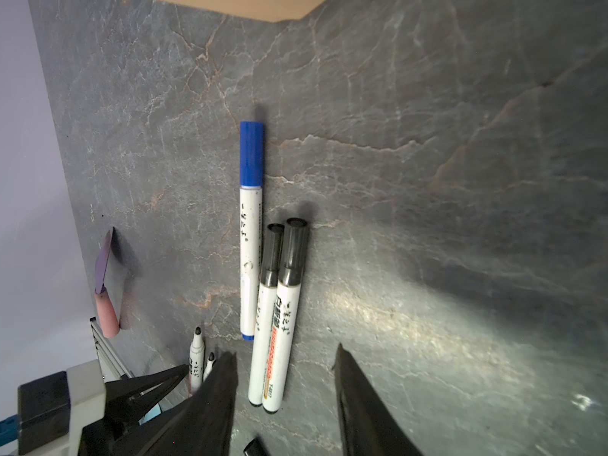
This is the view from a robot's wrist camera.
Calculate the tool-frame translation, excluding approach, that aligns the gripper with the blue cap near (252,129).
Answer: Shift 1.6 cm left and 6.6 cm up.
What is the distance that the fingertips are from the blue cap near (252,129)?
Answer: approx 11.0 cm
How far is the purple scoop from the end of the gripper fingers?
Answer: It measures 38.8 cm.
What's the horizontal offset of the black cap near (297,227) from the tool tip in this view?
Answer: My estimate is 0.8 cm right.
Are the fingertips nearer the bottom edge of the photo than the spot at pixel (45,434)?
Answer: No.
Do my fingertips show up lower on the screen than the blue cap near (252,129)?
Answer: Yes.
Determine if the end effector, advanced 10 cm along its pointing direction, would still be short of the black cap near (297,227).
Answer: No.
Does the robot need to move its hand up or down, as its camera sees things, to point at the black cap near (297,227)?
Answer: The gripper should go up.
